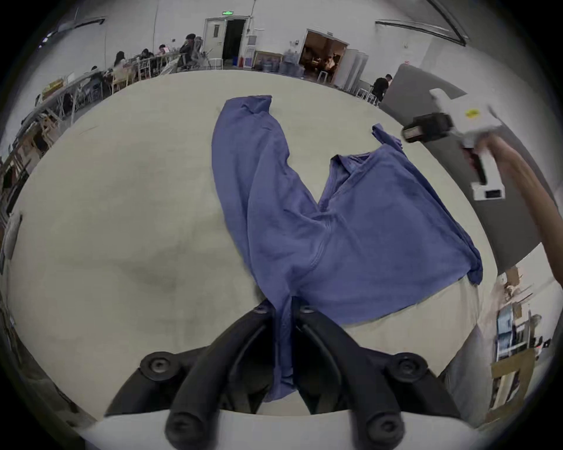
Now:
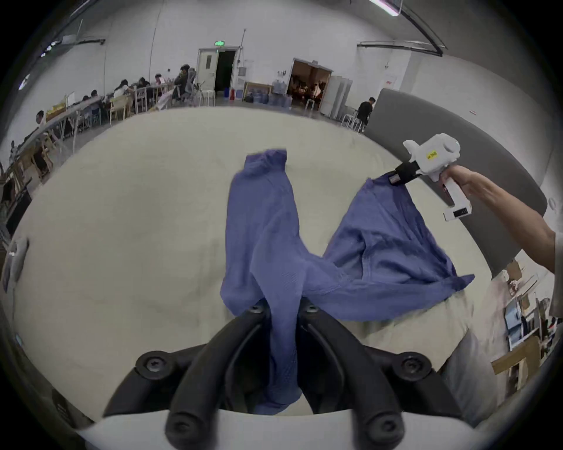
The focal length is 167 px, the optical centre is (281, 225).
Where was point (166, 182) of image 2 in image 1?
[160, 128]
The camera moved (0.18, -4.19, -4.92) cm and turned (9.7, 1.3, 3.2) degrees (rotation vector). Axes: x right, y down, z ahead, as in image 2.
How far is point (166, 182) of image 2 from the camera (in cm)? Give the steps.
Same point in image 1: (160, 128)
Lens distortion: too large to triangulate
Depth ~ 31.3 cm
